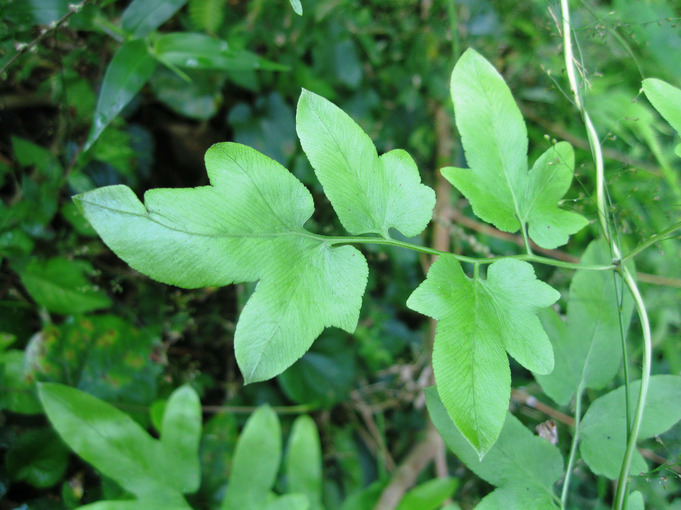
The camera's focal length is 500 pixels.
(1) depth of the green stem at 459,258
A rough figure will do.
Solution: I'd estimate 11cm.
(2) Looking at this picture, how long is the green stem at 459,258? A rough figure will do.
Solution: It measures roughly 7cm.
